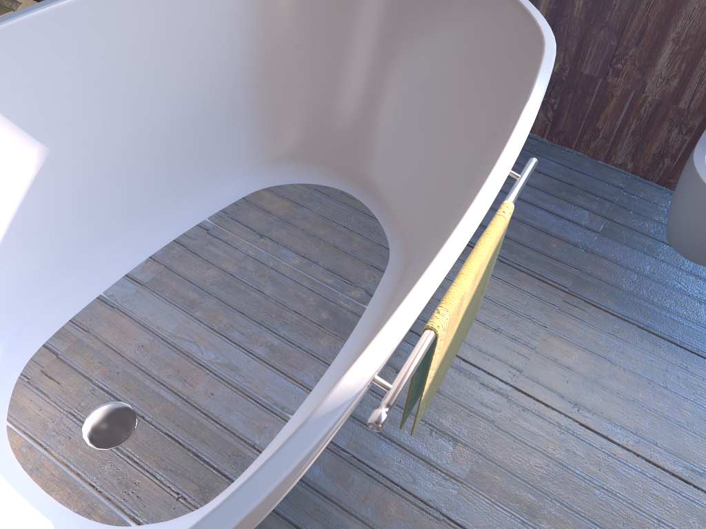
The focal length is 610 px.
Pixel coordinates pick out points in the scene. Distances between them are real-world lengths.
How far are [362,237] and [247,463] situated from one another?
79 centimetres

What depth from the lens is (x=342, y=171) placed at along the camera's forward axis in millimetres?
2060

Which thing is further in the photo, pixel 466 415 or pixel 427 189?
pixel 427 189

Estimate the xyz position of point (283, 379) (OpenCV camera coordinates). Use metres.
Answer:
(-0.18, 0.29, 1.54)

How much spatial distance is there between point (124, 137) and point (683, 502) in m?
1.67

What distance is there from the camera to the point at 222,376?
154cm

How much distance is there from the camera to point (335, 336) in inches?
64.5

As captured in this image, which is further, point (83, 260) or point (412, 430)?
point (83, 260)

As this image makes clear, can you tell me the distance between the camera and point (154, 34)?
1651mm

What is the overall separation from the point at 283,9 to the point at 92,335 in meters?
1.11

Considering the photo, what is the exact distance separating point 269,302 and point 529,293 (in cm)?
75

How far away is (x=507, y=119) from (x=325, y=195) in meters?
0.72

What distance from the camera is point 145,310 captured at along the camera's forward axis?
1.66 m

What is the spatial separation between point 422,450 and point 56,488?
2.68ft

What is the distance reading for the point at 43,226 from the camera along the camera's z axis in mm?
1574

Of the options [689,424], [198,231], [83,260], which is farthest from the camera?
[198,231]

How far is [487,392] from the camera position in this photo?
5.09 feet

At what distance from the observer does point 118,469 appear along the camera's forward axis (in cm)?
136

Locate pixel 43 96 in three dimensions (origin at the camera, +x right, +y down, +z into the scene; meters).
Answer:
(-0.75, -0.41, 1.48)

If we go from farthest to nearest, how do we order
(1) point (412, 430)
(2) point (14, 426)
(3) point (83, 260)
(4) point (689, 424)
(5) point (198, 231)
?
1. (5) point (198, 231)
2. (3) point (83, 260)
3. (4) point (689, 424)
4. (2) point (14, 426)
5. (1) point (412, 430)

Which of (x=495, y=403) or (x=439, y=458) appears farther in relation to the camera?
(x=495, y=403)

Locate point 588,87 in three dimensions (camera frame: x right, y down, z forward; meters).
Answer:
(0.81, -0.61, 2.10)

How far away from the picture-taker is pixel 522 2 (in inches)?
62.3
